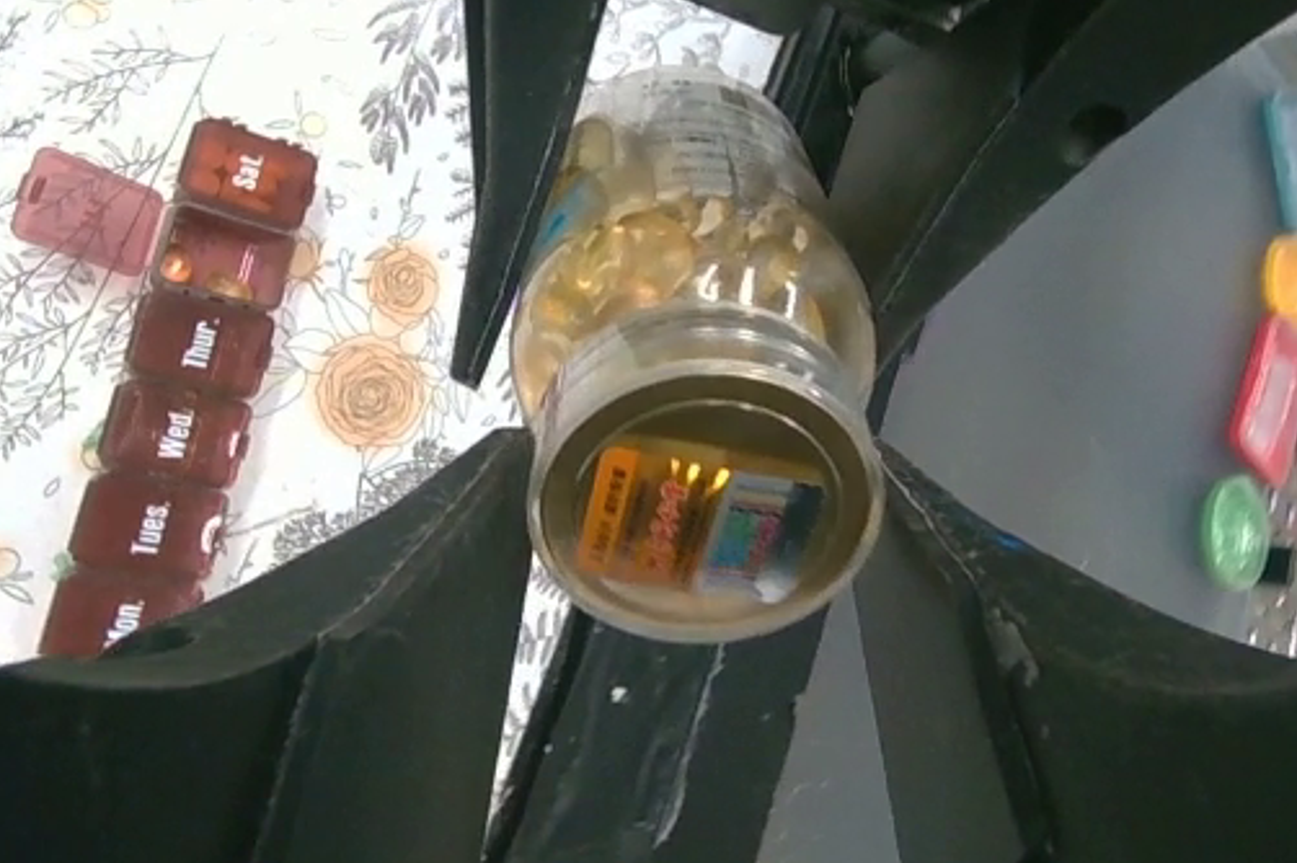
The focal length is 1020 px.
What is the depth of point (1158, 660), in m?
0.068
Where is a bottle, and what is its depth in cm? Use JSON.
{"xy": [693, 324], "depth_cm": 11.2}
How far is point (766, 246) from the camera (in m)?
0.129
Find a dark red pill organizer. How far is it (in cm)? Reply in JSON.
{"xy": [145, 541], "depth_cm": 29.8}
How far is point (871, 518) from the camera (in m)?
0.115
